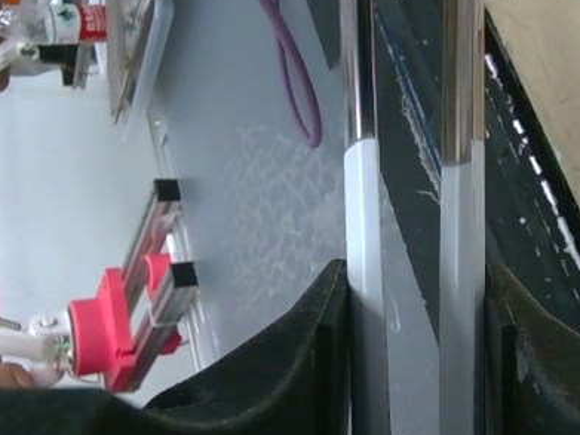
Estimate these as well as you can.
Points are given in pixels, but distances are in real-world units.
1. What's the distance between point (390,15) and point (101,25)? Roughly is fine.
34 in.
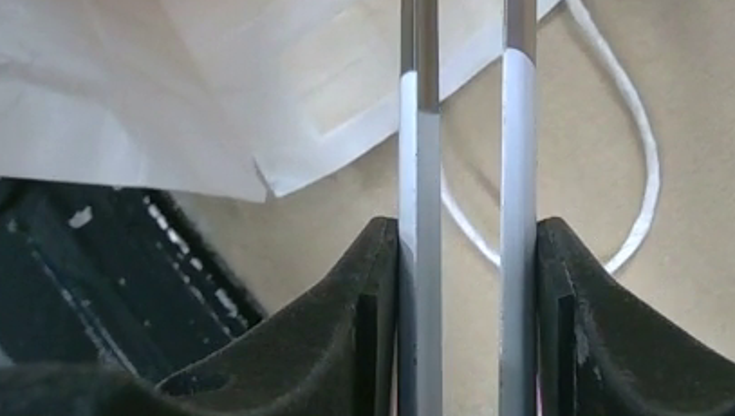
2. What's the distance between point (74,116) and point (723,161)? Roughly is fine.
8 in.
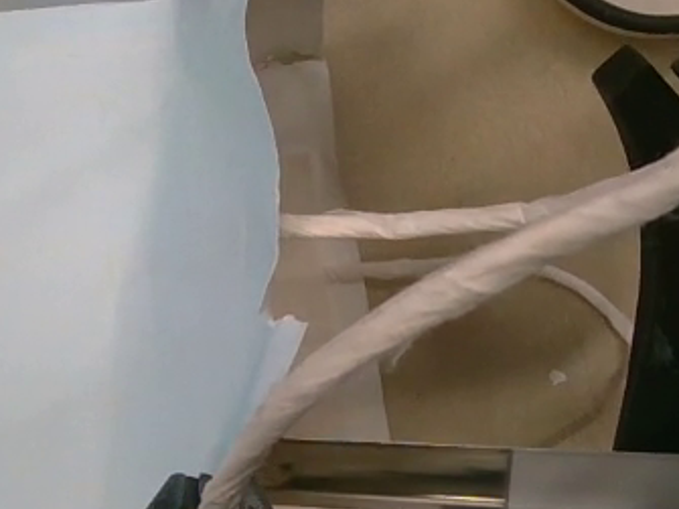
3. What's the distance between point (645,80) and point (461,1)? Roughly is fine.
5 in.
